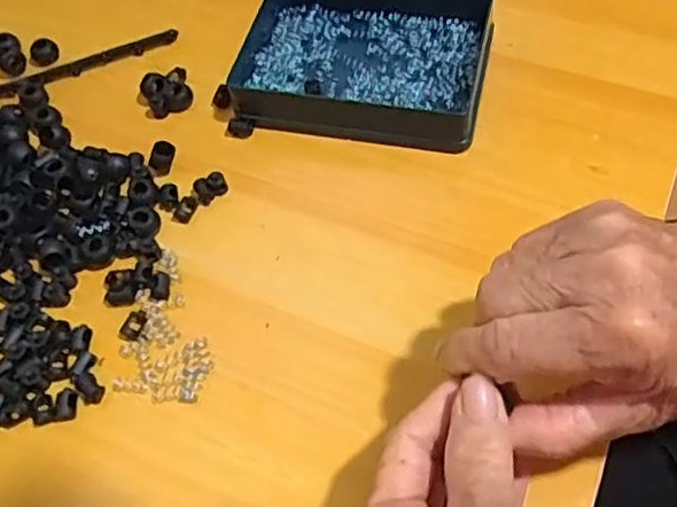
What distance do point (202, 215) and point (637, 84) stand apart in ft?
0.90

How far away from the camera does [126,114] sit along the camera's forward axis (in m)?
0.45

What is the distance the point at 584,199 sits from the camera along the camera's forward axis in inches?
14.82

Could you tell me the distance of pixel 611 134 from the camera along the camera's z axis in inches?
15.43

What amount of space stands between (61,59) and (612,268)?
401 mm

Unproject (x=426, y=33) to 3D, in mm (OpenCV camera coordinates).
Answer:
(57, -143, 441)

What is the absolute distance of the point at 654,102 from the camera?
0.40 metres

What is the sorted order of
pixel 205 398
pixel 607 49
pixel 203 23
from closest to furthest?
pixel 205 398 < pixel 607 49 < pixel 203 23

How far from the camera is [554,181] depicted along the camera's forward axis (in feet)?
1.25

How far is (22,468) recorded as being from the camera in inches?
13.34

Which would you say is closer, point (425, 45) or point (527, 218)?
point (527, 218)

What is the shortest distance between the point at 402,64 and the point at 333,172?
90mm

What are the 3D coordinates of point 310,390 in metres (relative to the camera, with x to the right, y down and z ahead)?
(-0.013, 0.066, 0.341)

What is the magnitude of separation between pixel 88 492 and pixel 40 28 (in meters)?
0.33

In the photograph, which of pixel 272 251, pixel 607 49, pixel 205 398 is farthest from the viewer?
pixel 607 49

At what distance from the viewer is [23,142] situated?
1.412 feet

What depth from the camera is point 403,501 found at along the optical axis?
247 mm

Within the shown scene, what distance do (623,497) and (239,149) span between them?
287 mm

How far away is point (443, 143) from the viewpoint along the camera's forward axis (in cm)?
39.5

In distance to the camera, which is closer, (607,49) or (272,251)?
(272,251)

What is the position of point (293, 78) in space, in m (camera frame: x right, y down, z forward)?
(-0.028, -0.109, 0.430)

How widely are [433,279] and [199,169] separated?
158mm

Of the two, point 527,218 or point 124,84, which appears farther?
point 124,84
